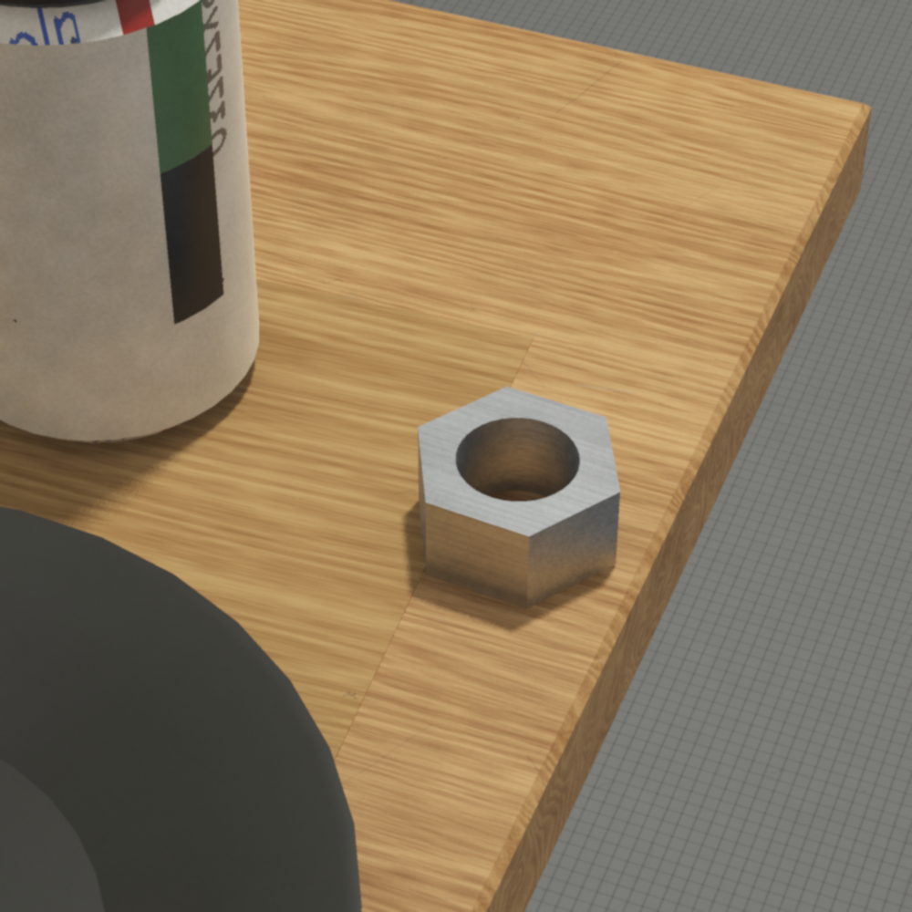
depth of the nut @ (517, 533)
Answer:
0.488 m or so.
The surface at (830, 500) or the surface at (89, 544), farther from camera?
Answer:
I think the surface at (830, 500).
What's the difference between how far the surface at (251, 77) is and how far the surface at (471, 449) is from the camera?
Answer:
0.127 m more distance.
Estimate the true distance between the nut @ (517, 533) and the surface at (889, 231).
Answer:
Close to 1.710 m.
So how far away from us is the surface at (426, 691) in this picture?
Answer:
The camera is 0.485 m from the surface at (426, 691).
Tell me the distance between the camera and the surface at (889, 231).
Answer:
Estimated at 2.147 m.
What distance is there between the surface at (251, 77) and the surface at (830, 500)?
Answer:
~1.311 m
